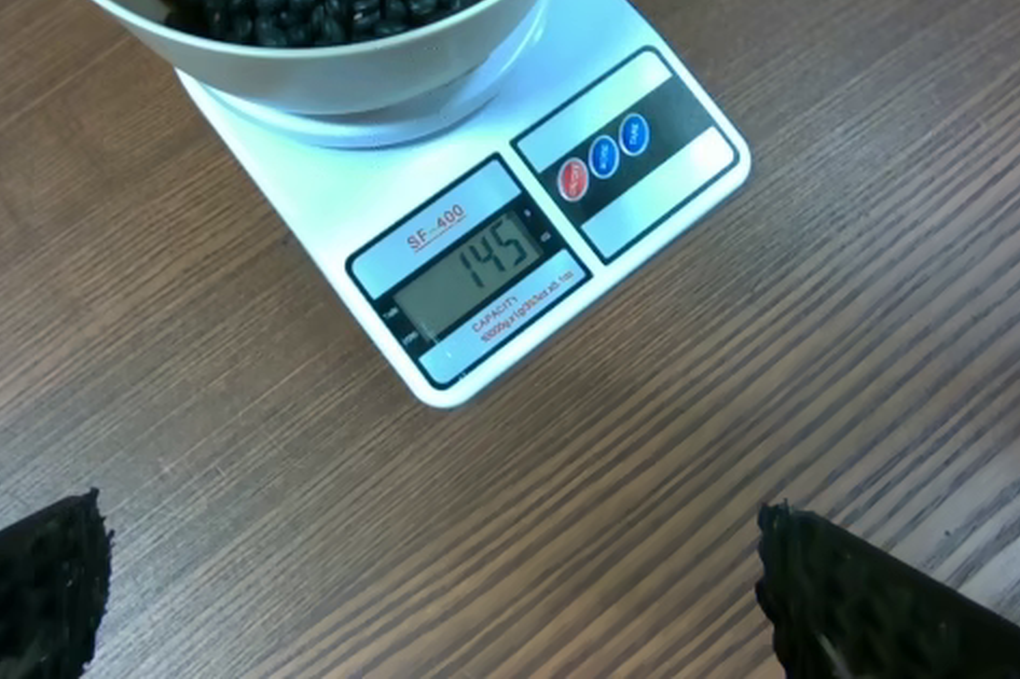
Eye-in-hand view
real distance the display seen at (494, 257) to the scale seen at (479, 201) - 2.0 cm
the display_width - 2.0 cm
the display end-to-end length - 5.2 cm
